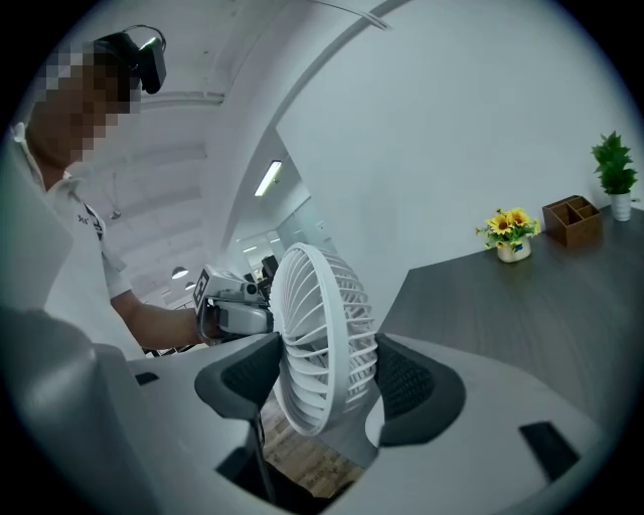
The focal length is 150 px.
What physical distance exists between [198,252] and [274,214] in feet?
9.21

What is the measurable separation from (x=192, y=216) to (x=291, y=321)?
4782mm

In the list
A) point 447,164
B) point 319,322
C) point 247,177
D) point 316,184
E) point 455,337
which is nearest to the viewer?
point 319,322

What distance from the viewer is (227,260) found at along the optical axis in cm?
375.2

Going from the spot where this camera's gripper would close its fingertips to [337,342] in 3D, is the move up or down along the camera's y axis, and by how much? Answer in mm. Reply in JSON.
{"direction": "up", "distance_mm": 17}

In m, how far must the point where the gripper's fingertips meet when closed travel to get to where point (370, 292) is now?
0.94

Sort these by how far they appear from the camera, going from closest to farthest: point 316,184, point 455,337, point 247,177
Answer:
point 455,337 < point 316,184 < point 247,177

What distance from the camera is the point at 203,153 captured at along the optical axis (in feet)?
6.31

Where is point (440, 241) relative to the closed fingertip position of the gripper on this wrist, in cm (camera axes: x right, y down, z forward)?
(54.0, -14.1, 49.9)

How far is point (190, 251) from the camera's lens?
390.2 cm

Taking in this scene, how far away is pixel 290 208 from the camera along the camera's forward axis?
3.70 m

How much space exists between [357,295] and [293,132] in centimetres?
124.1

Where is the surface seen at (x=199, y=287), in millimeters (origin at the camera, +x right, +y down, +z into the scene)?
(-200, 42, 203)

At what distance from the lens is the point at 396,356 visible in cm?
6.4

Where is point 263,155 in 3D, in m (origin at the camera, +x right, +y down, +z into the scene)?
(-0.599, -1.033, 1.262)

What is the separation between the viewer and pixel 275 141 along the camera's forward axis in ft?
3.77

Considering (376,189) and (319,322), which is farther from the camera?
(376,189)

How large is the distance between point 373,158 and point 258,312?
32.26 inches

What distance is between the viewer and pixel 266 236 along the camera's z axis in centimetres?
437.5

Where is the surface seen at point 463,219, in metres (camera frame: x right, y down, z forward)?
(0.591, -0.176, 0.507)

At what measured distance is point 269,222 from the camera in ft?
14.38

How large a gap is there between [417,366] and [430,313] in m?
0.46

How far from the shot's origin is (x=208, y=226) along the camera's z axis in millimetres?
3278

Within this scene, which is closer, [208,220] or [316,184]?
[316,184]

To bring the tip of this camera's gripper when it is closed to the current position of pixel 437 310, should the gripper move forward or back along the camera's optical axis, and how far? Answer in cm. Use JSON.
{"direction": "forward", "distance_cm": 28.5}

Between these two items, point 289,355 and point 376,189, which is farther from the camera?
point 376,189

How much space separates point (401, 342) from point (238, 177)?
6.590ft
